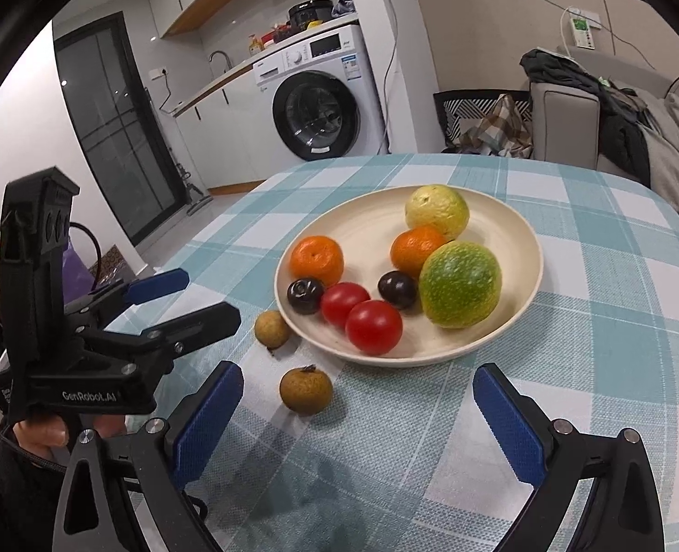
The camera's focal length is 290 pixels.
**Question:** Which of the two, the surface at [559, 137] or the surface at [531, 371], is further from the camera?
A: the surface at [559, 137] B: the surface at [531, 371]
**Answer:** A

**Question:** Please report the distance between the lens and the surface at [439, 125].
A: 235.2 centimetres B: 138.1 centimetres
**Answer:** B

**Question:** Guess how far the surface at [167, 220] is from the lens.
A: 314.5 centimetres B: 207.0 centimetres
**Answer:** B

